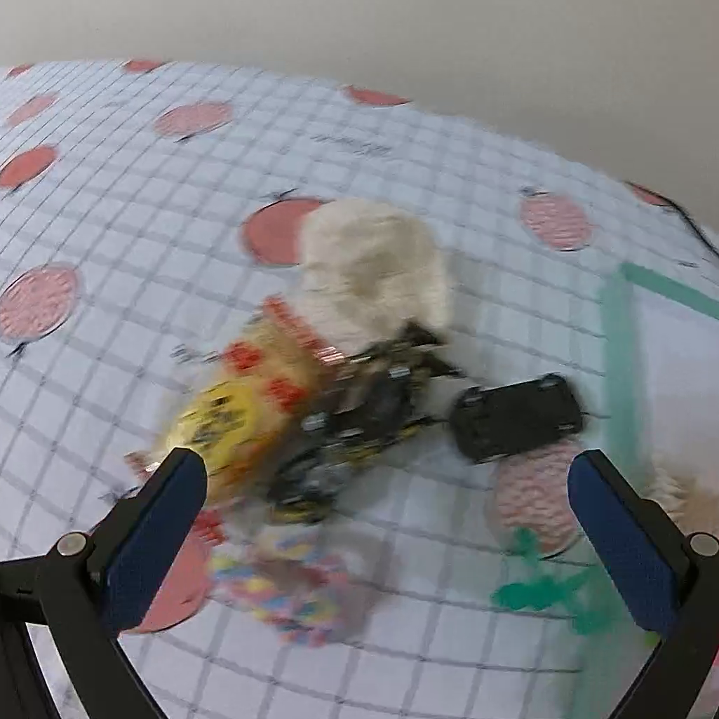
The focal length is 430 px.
[request] Which side of the image, left or right, is nearer to the yellow snack packet at (247, 400)? Format: JSON
[reply] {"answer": "left"}
[request] If the robot kept only the right half of the image, would the black toy car still be visible? Format: JSON
[reply] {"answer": "yes"}
[request] Which way should the gripper drift, right or left, to bump into the yellow snack packet at (247, 400)? Format: JSON
[reply] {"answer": "left"}
[request] In a per-half count of items, which half's total, left or right, does the black toy car add to? Format: JSON
[reply] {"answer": "right"}
